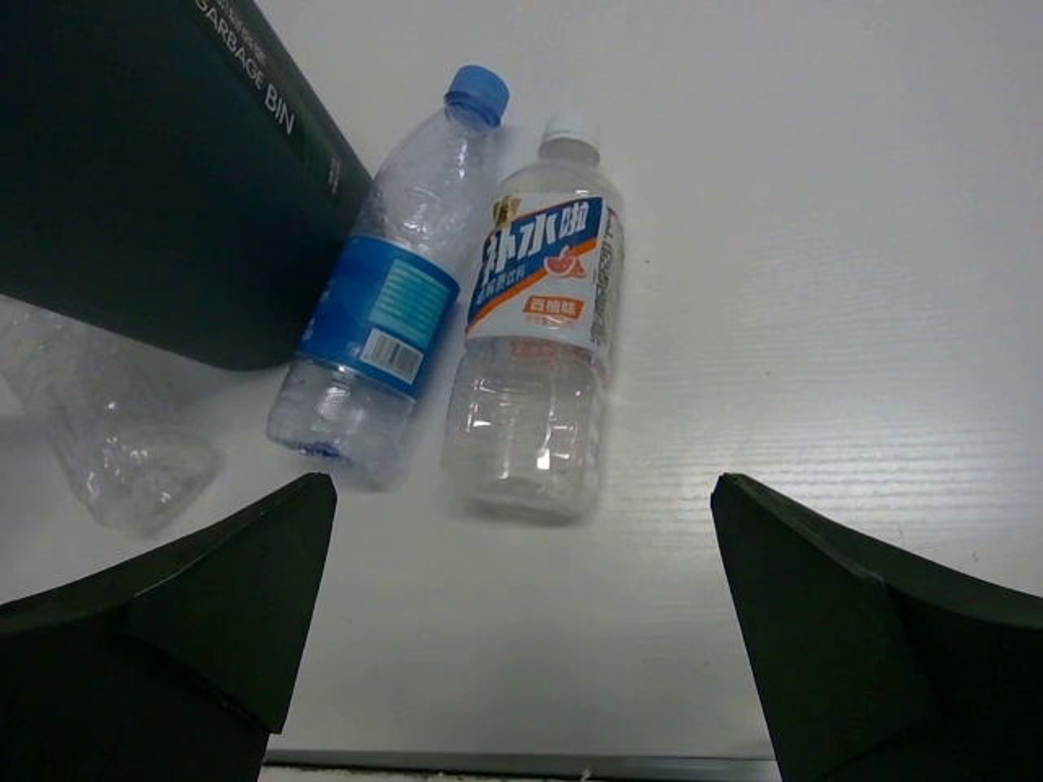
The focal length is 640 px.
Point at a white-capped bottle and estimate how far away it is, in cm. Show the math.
Pixel: (527, 408)
Opposite edges: (471, 304), (613, 322)
Apparent size = sqrt((613 - 471)**2 + (322 - 304)**2) = 143 px
Actual size ~ 6.4 cm
Distance from the camera = focal length * actual size / apparent size = 640 * 6.4 / 143 = 28.6 cm
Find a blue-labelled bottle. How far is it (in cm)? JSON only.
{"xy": [367, 354], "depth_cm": 29.7}
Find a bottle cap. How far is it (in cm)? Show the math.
Pixel: (476, 88)
Opposite edges: (453, 79), (506, 105)
Apparent size = sqrt((506 - 453)**2 + (105 - 79)**2) = 59 px
Actual size ~ 3.1 cm
Distance from the camera = focal length * actual size / apparent size = 640 * 3.1 / 59 = 33.6 cm
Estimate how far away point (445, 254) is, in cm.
31.5
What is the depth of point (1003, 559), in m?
0.270
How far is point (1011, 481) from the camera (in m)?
0.276
